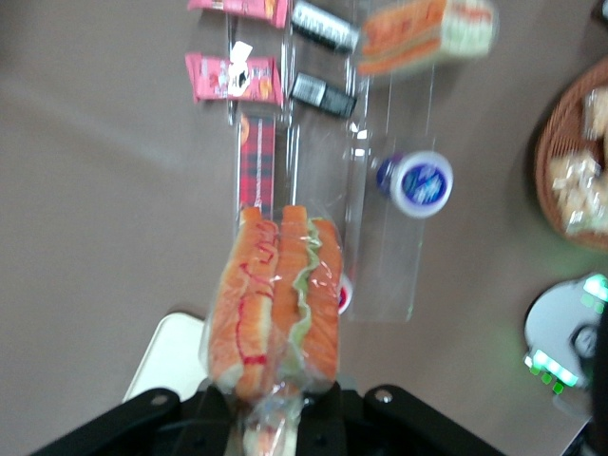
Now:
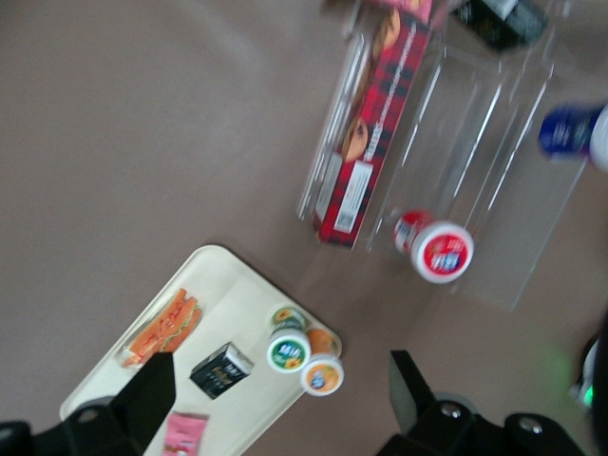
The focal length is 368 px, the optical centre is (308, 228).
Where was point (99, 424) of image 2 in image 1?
on the gripper
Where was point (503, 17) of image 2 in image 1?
[318, 104]
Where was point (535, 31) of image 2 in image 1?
[348, 106]
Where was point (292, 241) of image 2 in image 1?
hidden
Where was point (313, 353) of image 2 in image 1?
hidden
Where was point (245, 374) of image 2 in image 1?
hidden
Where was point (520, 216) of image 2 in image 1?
[425, 224]
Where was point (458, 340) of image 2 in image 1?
[406, 339]
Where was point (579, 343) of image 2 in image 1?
[517, 316]
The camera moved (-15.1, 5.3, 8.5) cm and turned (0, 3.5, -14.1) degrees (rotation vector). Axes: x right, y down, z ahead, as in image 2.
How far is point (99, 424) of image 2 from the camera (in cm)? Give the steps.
Same point in image 1: it moves with the camera, so can't triangulate
Estimated depth ~ 9.2 cm
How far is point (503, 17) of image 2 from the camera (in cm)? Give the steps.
Same point in image 1: (318, 104)
Lens distortion: small
Without the rotation = (318, 104) rotated by (0, -3.5, 14.1) degrees = (326, 108)
Parallax in x = 326 - 503 = -177 px
Pixels from centre = 326 - 308 = 18 px
Depth = (focal length * move right - pixels from centre * move ahead) / parallax = (368 * (-15.1) - 18 * 8.5) / (-177) = (-5556.8 - 153) / (-177) = -5709.8 / (-177) = 32.3 cm
